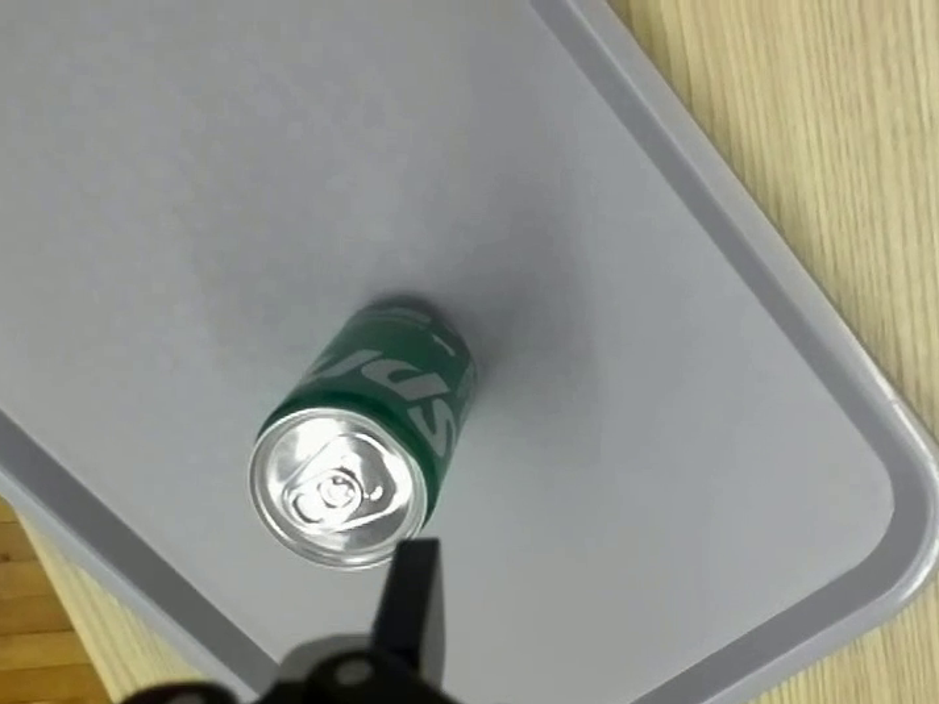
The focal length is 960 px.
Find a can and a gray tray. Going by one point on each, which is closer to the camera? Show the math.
Can: pixel (357, 442), depth ≈ 27.6 cm
Gray tray: pixel (94, 192), depth ≈ 35.8 cm
Comparison: 27.6 < 35.8
Answer: can
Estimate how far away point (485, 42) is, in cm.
32.5
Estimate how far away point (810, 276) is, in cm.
34.6
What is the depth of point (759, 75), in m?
0.325
